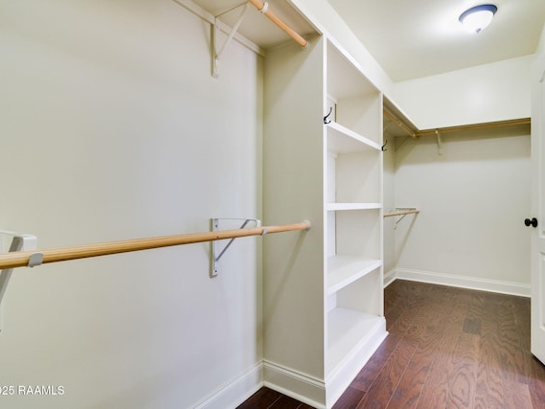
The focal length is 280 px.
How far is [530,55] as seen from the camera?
2.96 metres

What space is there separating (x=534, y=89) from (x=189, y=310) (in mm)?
2682

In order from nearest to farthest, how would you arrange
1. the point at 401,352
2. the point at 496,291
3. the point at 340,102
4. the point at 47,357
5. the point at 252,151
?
1. the point at 47,357
2. the point at 252,151
3. the point at 401,352
4. the point at 340,102
5. the point at 496,291

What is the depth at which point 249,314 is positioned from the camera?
63.4 inches

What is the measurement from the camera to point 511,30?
8.34 feet

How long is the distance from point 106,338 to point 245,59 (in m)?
1.46

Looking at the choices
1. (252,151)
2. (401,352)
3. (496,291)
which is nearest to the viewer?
(252,151)

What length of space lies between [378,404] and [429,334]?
1035mm

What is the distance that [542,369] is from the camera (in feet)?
5.75

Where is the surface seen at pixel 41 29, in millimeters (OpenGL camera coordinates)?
(-696, 530, -896)

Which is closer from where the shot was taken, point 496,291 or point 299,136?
point 299,136

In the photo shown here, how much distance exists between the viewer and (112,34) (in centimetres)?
106

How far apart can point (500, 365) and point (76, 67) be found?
275 centimetres

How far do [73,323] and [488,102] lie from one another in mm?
4177

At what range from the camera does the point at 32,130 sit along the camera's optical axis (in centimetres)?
88

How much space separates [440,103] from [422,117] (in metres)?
0.24

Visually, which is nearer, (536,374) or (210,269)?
(210,269)

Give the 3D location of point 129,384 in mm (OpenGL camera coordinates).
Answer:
(-529, -672, -1089)

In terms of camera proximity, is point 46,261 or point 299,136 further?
point 299,136

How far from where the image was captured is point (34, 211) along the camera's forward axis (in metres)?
0.88

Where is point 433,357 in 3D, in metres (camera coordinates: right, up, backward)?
(1.11, -1.06, -1.91)

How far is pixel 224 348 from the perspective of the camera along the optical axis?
1.46 metres

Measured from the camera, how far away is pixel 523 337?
2160mm
